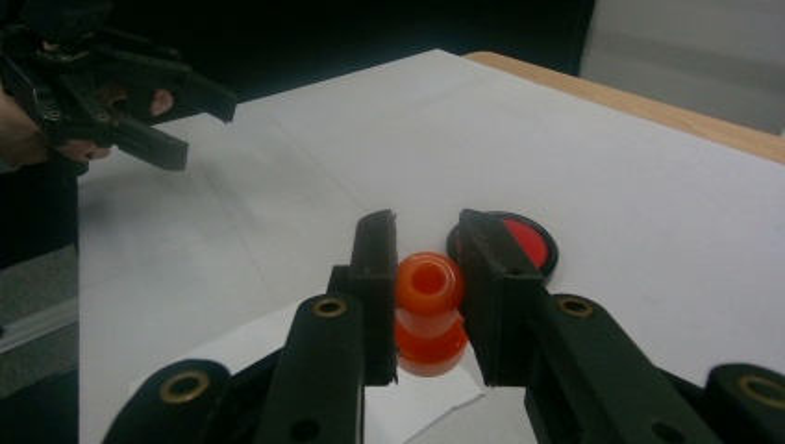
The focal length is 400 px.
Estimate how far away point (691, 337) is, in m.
0.210
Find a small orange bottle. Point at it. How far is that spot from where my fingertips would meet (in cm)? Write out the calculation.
Where the fingertips would meet: pixel (423, 245), depth ≈ 11.2 cm
Small orange bottle: pixel (432, 339), depth ≈ 9.7 cm
Ahead = object depth - fingertip depth = 9.7 - 11.2 = -1.5 cm
Right of the fingertips ≈ 0.1 cm
Down from the fingertips ≈ 2.2 cm
Straight-line distance = √(ahead² + right² + down²) = √((-1.5)² + 0.1² + 2.2²) = 2.7 cm
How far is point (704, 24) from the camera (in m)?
1.278
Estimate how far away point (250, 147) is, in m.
0.412
